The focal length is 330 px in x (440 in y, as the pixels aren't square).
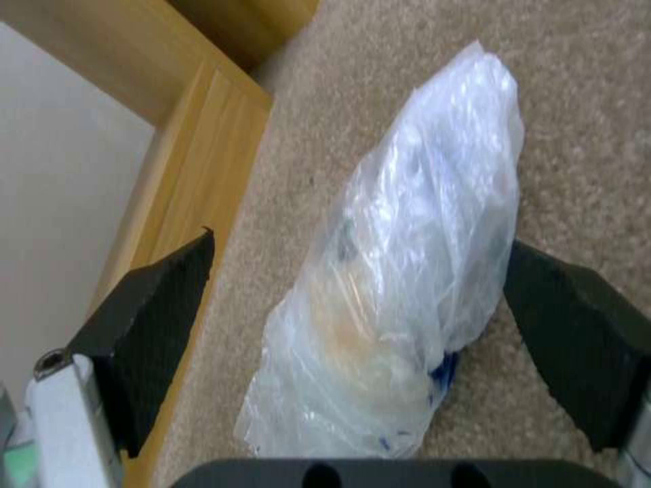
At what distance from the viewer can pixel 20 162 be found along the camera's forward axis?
701 millimetres

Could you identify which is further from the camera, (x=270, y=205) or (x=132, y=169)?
(x=132, y=169)

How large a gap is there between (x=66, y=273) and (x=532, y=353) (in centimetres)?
93.4

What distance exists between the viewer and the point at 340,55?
0.969ft

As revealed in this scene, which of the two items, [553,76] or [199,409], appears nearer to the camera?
[553,76]

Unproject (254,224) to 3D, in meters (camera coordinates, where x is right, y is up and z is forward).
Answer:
(-0.072, 0.015, 0.338)

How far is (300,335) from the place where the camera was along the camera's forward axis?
11.5 cm

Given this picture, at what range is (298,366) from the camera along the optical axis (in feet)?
0.373

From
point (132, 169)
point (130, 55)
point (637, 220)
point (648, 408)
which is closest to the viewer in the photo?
point (648, 408)

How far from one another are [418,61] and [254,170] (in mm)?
228

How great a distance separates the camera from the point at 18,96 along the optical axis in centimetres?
69.4

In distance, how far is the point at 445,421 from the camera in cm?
12.7

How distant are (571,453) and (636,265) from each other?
46mm

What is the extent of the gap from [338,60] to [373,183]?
0.213 metres

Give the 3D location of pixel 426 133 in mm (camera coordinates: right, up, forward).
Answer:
(34, 27, 109)

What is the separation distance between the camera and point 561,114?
0.125 m

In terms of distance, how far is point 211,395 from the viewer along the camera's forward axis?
30.3 cm
